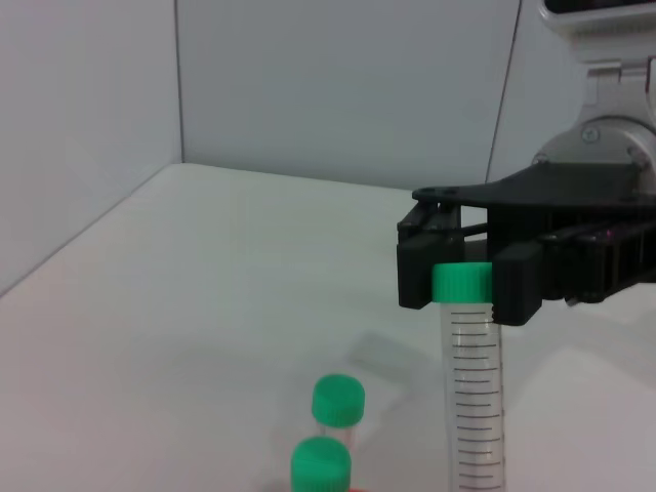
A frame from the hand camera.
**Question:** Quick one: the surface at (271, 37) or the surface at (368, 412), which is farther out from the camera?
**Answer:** surface at (271, 37)

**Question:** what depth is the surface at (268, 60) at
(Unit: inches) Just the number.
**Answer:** 29.2

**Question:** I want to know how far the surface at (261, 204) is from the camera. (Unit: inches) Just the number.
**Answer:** 27.9

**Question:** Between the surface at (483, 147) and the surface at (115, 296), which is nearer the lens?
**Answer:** surface at (115, 296)

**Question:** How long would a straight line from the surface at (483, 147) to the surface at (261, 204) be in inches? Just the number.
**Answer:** 10.9

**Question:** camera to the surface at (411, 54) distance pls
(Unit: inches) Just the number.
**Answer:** 28.2

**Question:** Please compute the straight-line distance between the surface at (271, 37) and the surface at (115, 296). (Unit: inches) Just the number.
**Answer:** 14.6

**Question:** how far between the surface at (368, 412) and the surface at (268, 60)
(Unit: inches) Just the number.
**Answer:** 18.6

